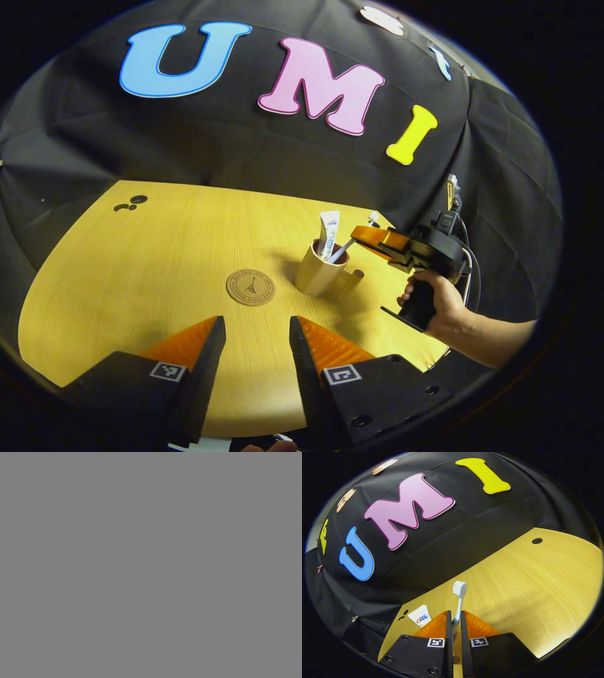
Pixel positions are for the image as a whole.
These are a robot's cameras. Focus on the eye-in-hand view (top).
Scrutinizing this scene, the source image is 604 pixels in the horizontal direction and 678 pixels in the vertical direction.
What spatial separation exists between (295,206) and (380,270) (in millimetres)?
376

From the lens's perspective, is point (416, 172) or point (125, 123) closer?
point (125, 123)

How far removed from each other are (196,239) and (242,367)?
321 millimetres

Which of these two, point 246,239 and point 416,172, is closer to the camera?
point 246,239

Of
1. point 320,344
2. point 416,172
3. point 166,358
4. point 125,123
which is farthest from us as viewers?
point 416,172

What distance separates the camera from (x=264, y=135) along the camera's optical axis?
21.10 inches

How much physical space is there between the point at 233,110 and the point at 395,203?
783 mm

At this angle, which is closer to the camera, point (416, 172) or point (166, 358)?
point (166, 358)

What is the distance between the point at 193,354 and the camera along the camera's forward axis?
2.98 inches

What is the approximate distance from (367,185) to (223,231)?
1.914ft

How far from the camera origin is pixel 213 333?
0.10 meters

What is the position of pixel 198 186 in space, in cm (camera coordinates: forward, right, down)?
(61.7, -34.9, -15.9)

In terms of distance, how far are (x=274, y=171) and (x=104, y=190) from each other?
2.038 feet

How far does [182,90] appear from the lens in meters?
0.34

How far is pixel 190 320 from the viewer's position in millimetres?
246

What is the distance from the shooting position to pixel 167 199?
499 millimetres

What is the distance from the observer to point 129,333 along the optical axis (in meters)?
0.17

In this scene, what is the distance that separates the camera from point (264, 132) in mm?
528

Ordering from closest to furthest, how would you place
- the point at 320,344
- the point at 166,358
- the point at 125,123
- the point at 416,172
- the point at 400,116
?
the point at 166,358
the point at 320,344
the point at 125,123
the point at 400,116
the point at 416,172

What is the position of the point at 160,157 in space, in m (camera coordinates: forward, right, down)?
(0.477, -0.426, -0.254)

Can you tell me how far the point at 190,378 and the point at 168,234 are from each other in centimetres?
42.6

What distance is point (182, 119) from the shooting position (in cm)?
41.3

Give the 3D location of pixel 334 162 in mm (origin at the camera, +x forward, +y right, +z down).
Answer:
(666, 122, -250)
